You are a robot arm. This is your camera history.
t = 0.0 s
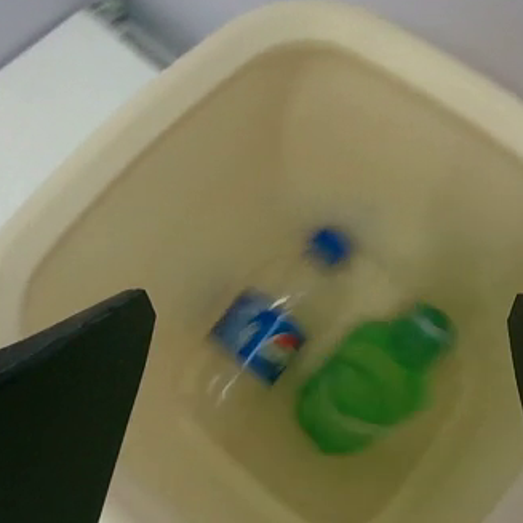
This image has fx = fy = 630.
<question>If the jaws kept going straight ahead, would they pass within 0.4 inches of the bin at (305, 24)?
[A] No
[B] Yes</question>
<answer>[A]</answer>
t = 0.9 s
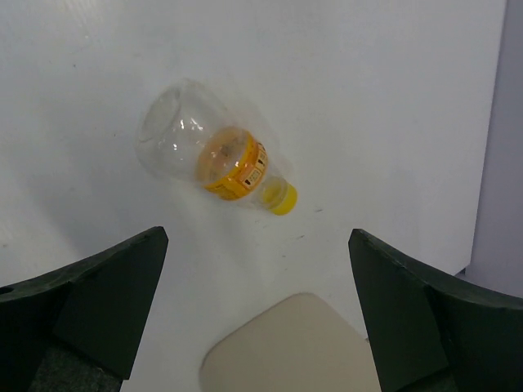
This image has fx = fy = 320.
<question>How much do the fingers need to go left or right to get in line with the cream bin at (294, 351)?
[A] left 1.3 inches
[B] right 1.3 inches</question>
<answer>[B]</answer>
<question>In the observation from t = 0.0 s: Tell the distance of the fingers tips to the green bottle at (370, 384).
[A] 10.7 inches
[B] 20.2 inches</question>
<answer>[A]</answer>
